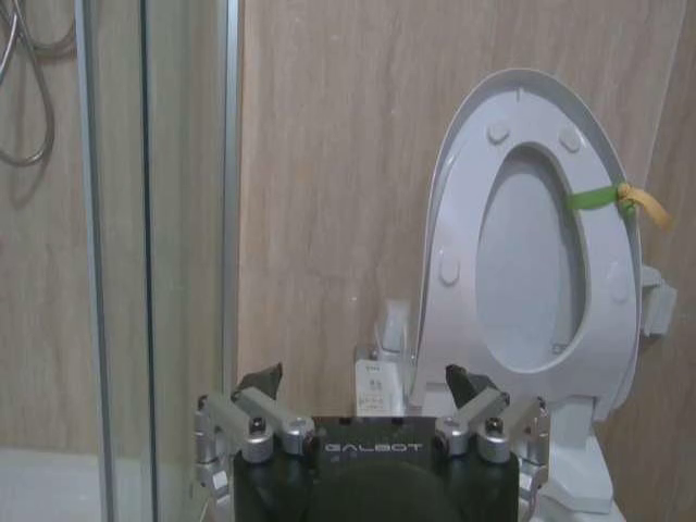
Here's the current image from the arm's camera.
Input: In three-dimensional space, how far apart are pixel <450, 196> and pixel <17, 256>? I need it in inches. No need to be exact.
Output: 43
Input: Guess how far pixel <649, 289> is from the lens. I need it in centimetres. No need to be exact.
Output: 88
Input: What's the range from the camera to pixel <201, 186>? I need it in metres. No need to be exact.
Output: 0.77
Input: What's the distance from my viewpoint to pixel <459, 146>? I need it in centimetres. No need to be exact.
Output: 64
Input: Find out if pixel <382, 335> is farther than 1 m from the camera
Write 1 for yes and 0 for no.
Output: 0
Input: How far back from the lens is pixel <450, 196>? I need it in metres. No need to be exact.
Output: 0.62
